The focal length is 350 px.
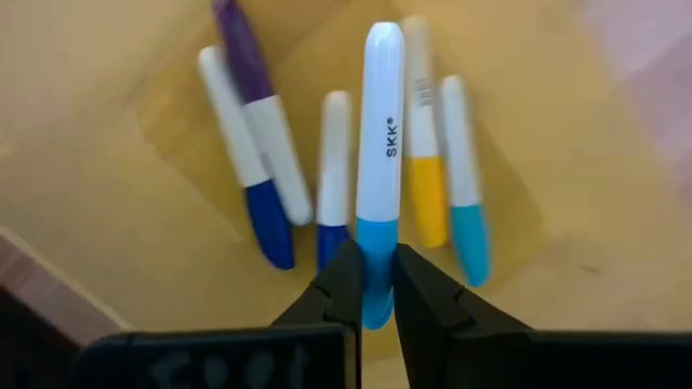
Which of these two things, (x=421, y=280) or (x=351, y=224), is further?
(x=351, y=224)

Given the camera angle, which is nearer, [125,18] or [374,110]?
[374,110]

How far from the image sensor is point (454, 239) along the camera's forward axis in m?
0.150

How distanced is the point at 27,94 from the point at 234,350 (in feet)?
0.525

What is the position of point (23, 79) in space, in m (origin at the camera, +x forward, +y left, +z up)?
(0.133, 0.125, 0.045)

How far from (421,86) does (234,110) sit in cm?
7.1

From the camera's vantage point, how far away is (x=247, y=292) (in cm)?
15.9

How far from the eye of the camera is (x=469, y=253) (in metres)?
0.149

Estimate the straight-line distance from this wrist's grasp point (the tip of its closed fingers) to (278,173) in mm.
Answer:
54

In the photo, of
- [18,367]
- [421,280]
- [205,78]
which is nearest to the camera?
[421,280]

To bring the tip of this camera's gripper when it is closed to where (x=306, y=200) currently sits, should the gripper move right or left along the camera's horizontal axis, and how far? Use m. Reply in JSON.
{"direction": "left", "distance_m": 0.027}

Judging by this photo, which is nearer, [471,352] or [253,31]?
[471,352]

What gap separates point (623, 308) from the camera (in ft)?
0.575

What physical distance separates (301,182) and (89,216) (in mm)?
92

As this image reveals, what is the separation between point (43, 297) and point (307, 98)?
14.8 cm

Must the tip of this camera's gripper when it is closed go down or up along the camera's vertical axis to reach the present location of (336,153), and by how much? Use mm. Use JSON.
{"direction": "up", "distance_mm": 36}

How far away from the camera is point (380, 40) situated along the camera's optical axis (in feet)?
0.310

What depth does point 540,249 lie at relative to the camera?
162 millimetres

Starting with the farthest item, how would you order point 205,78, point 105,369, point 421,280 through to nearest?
1. point 205,78
2. point 421,280
3. point 105,369

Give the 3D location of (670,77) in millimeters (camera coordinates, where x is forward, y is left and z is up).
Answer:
(143, -133, 50)

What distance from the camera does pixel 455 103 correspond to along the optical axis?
0.443ft

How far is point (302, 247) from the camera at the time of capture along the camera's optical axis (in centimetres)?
15.4

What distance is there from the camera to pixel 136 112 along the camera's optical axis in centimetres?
13.6

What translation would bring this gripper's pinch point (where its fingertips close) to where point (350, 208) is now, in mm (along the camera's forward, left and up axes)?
(35, 9, 15)

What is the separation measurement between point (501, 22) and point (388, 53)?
68 mm

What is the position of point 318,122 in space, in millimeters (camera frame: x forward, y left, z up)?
(140, 12, 30)

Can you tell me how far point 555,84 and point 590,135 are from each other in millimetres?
28
